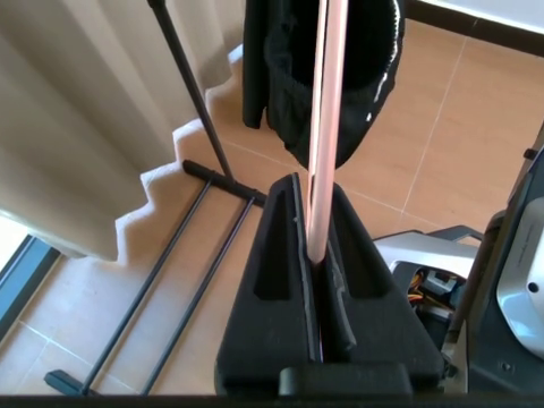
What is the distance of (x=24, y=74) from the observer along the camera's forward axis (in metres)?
0.66

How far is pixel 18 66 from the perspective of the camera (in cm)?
64.3

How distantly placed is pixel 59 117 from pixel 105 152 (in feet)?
0.58

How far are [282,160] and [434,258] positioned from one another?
2.040 feet

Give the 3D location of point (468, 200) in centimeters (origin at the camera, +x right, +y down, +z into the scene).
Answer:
(66.5, -1.3, 124.3)

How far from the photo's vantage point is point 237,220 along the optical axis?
48.43 inches

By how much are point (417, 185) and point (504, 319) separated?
1.05m

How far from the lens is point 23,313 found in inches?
46.35

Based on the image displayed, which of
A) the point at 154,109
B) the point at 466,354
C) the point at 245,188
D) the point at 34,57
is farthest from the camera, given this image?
the point at 245,188

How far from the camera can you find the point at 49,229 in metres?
0.89

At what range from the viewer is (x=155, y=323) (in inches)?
44.23

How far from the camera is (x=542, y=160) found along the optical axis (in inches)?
13.47

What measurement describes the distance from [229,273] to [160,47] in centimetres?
67.3

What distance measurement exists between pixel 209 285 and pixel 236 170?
40.4 centimetres

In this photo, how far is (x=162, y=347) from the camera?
43.09 inches

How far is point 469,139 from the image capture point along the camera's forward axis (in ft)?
4.37

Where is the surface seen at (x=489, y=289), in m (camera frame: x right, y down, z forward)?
(0.182, 0.072, 0.307)

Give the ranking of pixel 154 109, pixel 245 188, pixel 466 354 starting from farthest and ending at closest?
pixel 245 188, pixel 154 109, pixel 466 354

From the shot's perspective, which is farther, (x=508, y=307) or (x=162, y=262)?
(x=162, y=262)

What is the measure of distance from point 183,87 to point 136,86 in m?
0.15

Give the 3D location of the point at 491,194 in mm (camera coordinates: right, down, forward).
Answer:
(743, -32, 1242)

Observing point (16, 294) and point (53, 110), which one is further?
point (16, 294)

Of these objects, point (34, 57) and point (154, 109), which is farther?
point (154, 109)
